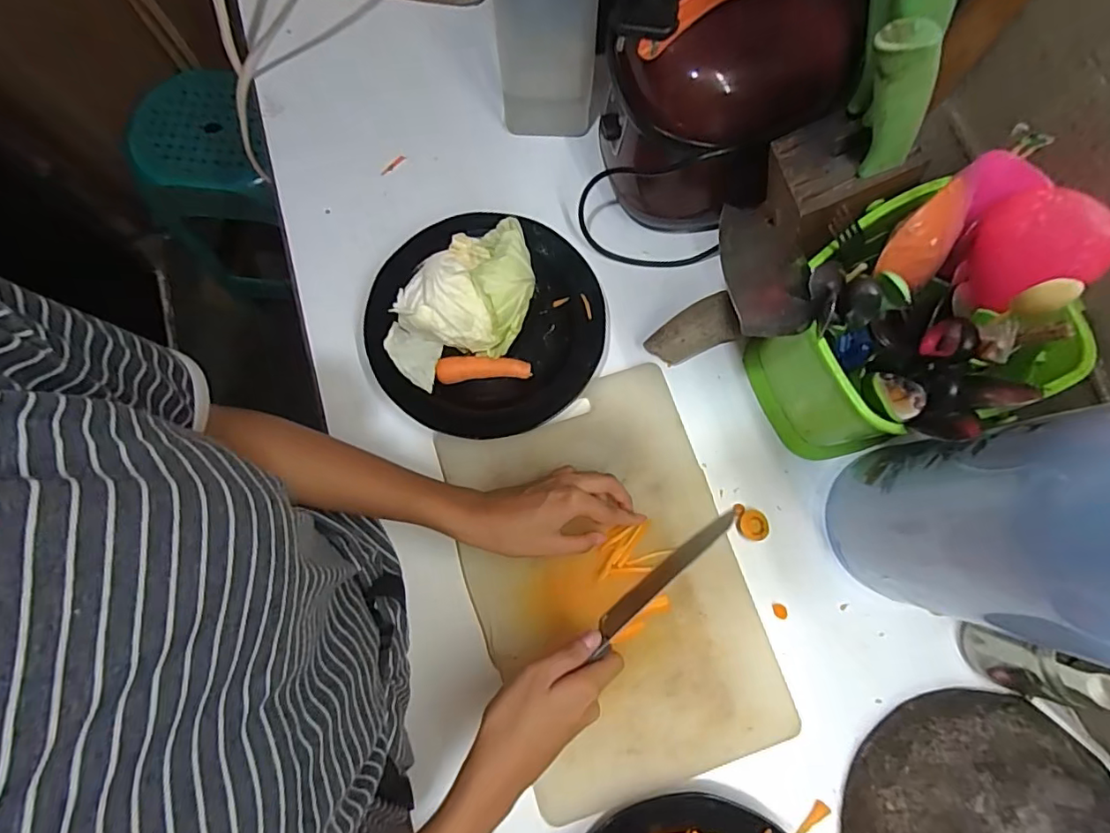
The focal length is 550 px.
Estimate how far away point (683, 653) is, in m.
0.482
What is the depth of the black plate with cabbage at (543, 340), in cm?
51.6
